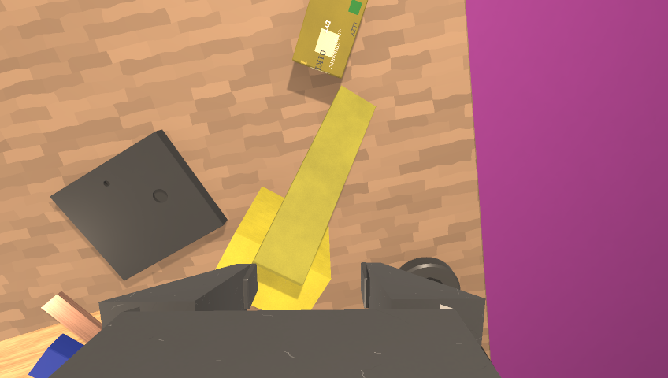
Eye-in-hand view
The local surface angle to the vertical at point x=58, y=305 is 90 degrees.
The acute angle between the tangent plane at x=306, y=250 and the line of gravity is 47 degrees.
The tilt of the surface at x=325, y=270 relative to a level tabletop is 90 degrees.
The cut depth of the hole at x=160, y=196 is 0.2 inches.
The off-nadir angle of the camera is 18 degrees.
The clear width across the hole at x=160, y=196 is 0.7 inches.
